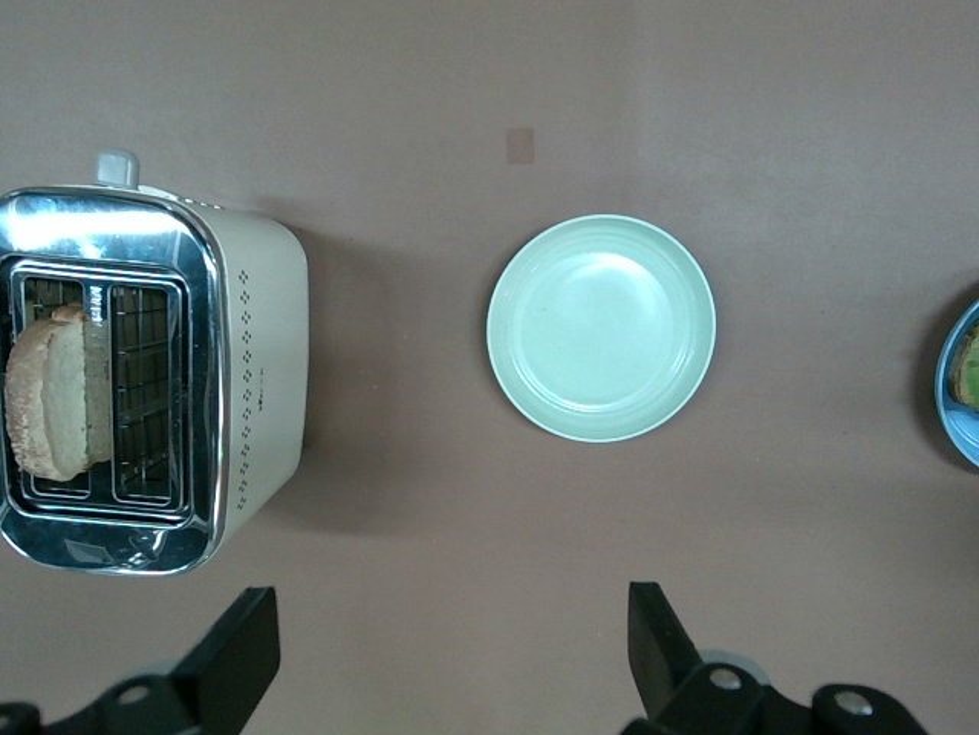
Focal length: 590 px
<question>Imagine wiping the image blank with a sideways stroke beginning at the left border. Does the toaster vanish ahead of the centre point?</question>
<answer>yes</answer>
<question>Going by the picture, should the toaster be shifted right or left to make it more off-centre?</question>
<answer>left</answer>
